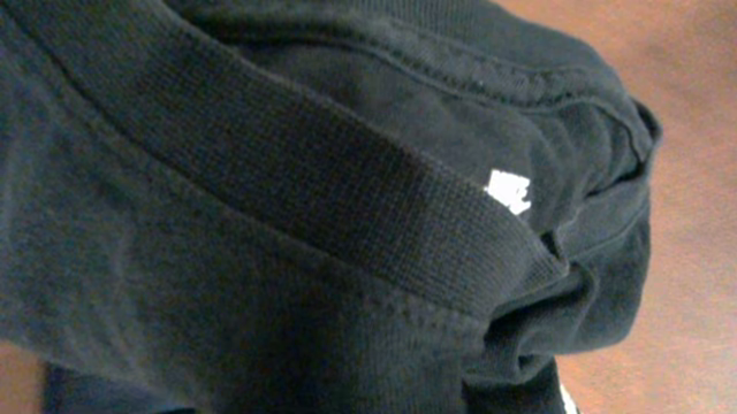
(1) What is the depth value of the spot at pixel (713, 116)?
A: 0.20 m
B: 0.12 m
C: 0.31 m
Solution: A
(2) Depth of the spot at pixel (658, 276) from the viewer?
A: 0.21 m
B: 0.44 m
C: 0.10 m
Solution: A
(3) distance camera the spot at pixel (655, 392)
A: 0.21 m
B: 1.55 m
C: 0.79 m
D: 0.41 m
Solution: A
